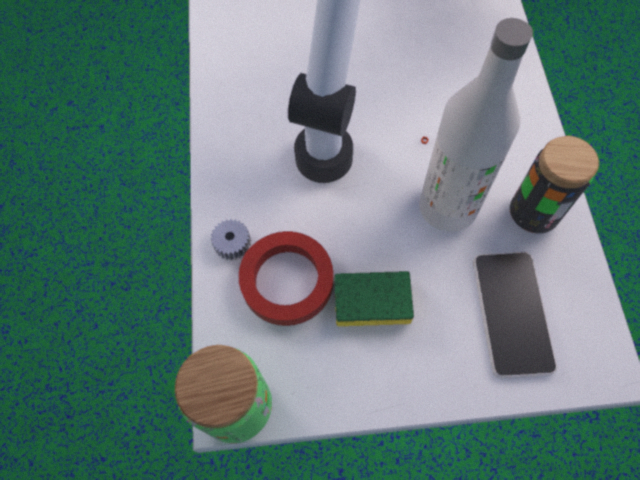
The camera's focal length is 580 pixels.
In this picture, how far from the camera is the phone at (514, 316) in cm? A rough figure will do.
68

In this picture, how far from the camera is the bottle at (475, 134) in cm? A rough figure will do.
55

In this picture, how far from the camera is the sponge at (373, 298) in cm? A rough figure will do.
67

